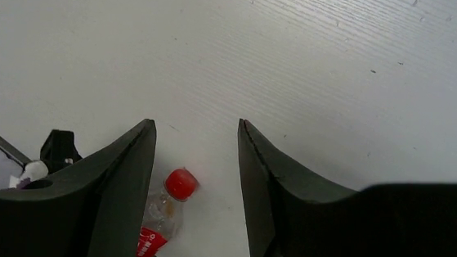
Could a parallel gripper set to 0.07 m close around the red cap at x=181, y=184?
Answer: yep
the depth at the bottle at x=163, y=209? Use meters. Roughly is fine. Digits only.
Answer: 0.34
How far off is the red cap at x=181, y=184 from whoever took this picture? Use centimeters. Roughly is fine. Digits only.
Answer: 33
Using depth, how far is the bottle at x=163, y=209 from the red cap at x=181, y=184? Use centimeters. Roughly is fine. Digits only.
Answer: 4
